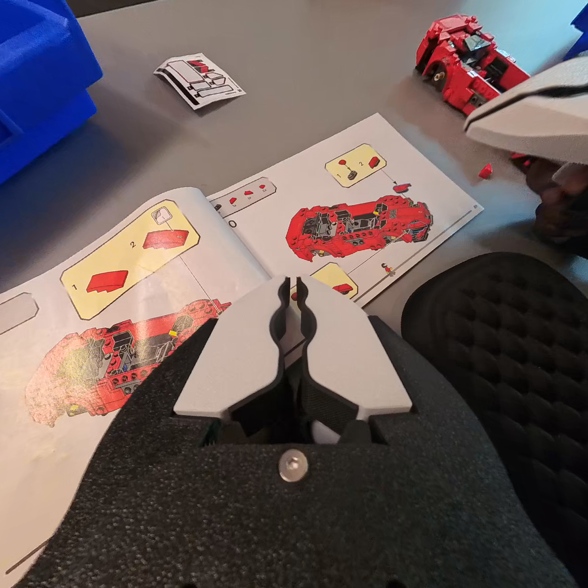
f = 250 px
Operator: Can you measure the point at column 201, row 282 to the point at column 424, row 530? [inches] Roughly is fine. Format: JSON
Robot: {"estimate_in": 5}
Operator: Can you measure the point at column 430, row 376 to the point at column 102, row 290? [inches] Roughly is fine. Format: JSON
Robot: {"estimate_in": 7}
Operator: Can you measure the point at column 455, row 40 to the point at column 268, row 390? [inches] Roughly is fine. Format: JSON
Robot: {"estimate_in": 14}
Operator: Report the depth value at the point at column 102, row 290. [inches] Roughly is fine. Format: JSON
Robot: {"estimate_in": 6}
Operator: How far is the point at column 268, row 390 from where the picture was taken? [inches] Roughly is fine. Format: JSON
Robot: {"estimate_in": 3}
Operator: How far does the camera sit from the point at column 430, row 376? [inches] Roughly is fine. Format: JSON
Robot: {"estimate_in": 3}
